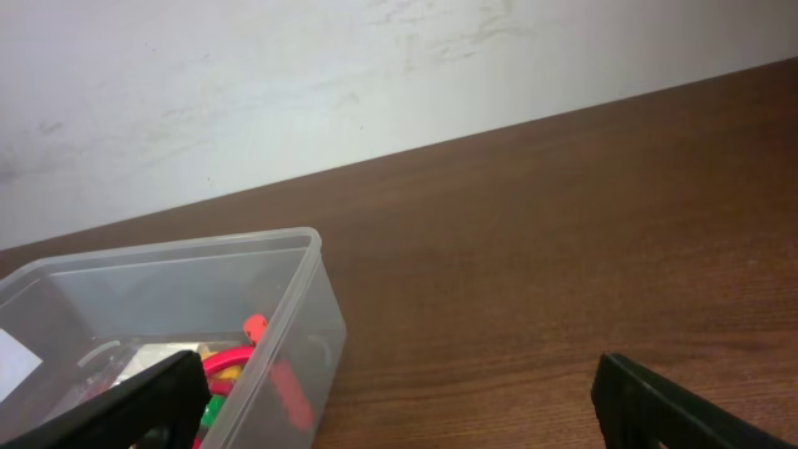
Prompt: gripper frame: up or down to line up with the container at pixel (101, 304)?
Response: down

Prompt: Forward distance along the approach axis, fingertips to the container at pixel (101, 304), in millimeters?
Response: 246

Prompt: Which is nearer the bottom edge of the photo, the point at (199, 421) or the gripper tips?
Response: the point at (199, 421)

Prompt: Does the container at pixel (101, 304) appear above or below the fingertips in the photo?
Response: above

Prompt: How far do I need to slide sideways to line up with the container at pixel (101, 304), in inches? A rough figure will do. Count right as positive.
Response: -11

